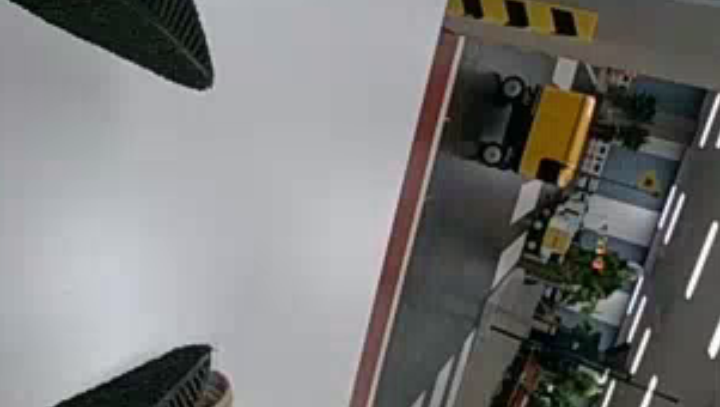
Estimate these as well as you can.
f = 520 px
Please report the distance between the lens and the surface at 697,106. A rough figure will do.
Approx. 10.87 meters

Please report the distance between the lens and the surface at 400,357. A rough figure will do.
Approx. 3.86 meters

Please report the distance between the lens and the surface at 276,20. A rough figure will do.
Approx. 0.35 meters

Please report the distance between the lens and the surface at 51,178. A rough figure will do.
Approx. 0.25 meters

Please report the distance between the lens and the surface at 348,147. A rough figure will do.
Approx. 0.48 meters

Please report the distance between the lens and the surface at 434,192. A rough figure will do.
Approx. 3.42 meters

